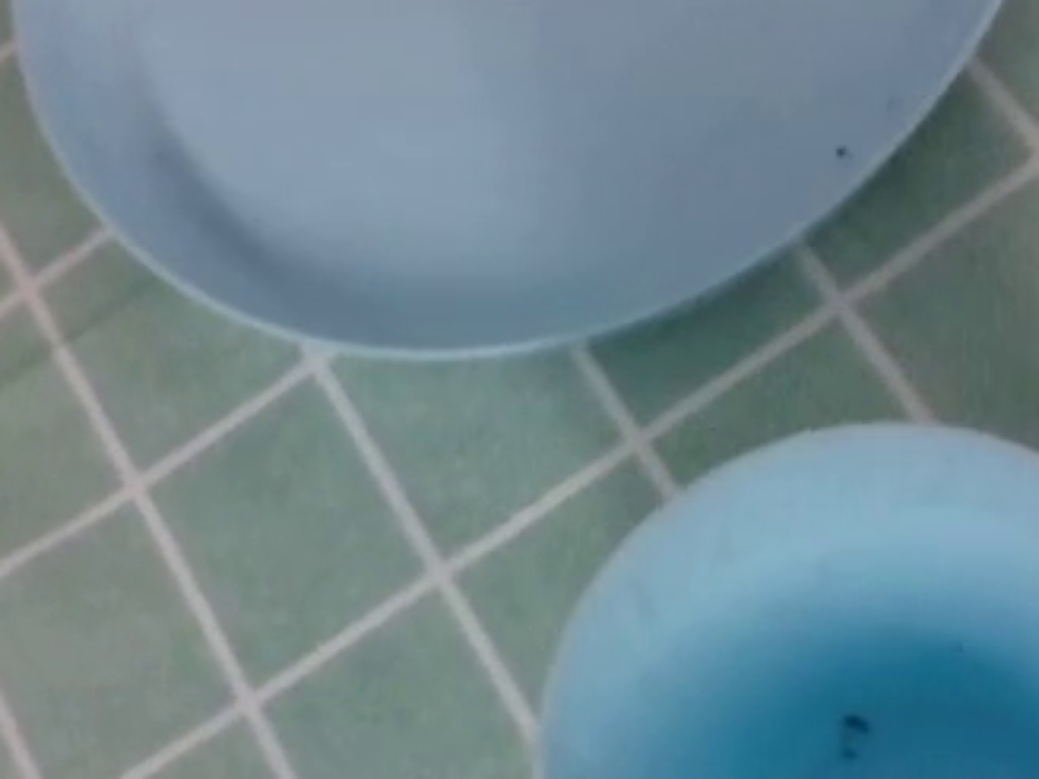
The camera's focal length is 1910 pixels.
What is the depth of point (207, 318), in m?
0.367
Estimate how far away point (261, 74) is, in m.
0.370
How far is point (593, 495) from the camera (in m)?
0.336
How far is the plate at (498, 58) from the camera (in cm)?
35.2
